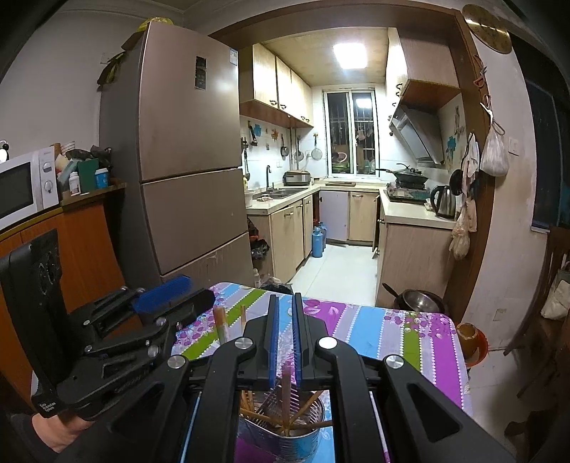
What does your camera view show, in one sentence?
It shows a black gripper above a mesh container of wooden sticks on a striped tablecloth, with a home kitchen in the background.

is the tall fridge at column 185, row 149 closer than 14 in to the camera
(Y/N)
N

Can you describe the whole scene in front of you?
A black gripper reaches over a table with a colourful striped cloth, where a mesh container holds several wooden sticks. A tall fridge and a microwave stand to the left. Beyond the table, an opening leads into a narrow kitchen with pale cabinets, a sink, a kettle and a window at the far end.

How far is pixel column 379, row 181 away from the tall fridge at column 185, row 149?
~106.4 in

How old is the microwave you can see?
I can't tell its age from the picture.

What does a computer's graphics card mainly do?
It processes and produces the images shown on the screen.

